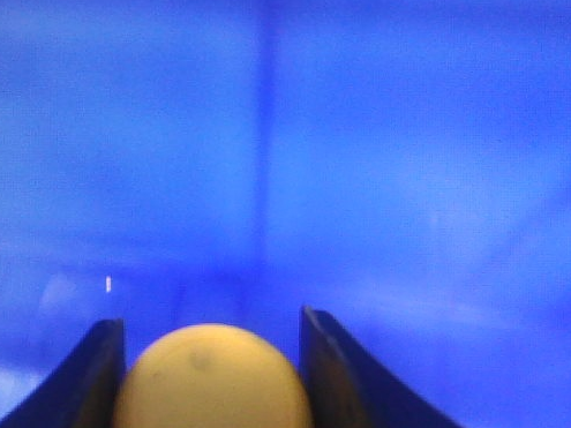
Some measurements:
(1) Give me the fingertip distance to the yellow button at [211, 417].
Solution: 2.2 cm
